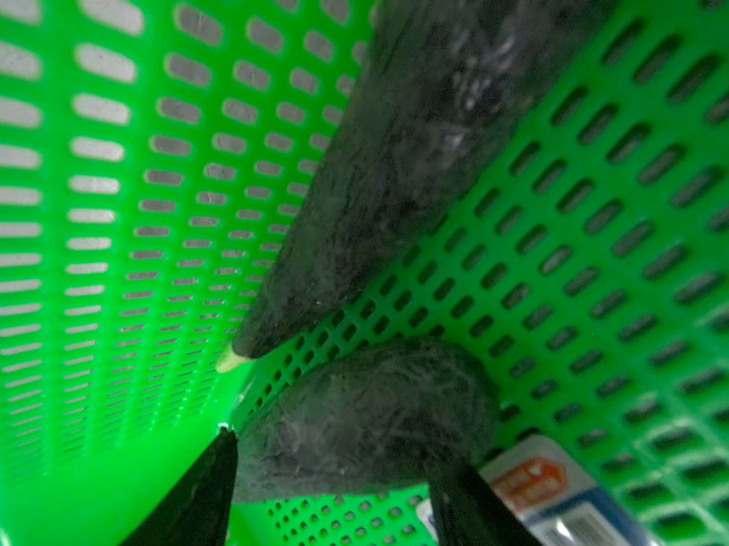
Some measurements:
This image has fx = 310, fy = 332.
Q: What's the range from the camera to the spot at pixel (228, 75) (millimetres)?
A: 62 millimetres.
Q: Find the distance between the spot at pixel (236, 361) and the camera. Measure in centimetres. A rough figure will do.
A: 11 centimetres.
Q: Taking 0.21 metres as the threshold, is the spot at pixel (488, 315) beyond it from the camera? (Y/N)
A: N.
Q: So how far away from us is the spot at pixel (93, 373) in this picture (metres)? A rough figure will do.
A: 0.10 metres.
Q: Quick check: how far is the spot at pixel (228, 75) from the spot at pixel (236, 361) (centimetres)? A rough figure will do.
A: 9 centimetres.
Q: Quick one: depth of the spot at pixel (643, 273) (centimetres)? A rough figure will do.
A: 7 centimetres.
